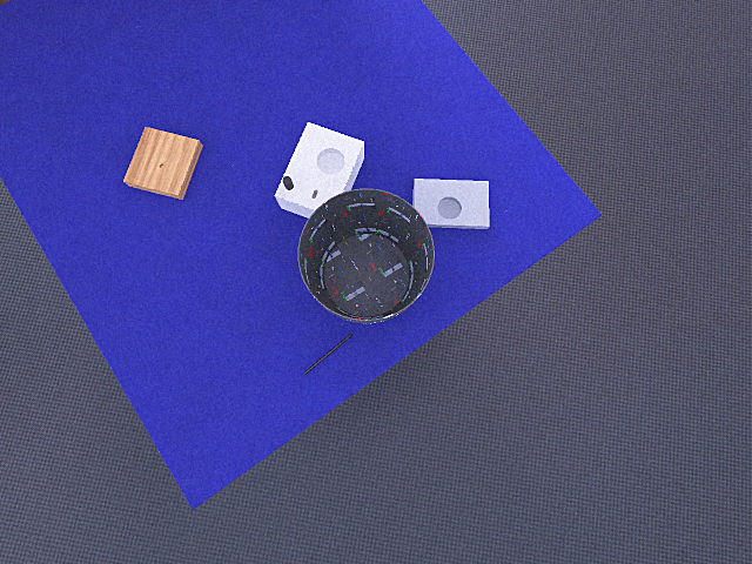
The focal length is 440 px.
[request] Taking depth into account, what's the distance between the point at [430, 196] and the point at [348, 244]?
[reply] 140 mm
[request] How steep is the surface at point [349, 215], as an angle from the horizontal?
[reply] 81°
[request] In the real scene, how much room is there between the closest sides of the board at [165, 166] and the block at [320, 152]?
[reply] 145 mm
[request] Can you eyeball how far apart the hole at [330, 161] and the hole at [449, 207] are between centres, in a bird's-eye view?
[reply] 180 mm
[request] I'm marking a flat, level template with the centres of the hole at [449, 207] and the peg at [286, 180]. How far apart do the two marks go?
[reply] 229 mm
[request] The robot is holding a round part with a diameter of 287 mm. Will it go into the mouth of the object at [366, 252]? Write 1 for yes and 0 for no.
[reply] 0
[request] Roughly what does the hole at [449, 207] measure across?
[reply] 35 mm
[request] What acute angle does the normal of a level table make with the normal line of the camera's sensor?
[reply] 12°
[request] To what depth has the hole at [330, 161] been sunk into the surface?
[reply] 13 mm
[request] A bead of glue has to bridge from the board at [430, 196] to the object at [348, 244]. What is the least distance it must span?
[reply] 34 mm
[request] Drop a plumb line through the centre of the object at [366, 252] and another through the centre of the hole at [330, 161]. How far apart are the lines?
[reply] 161 mm
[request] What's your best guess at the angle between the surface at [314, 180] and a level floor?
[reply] 0°
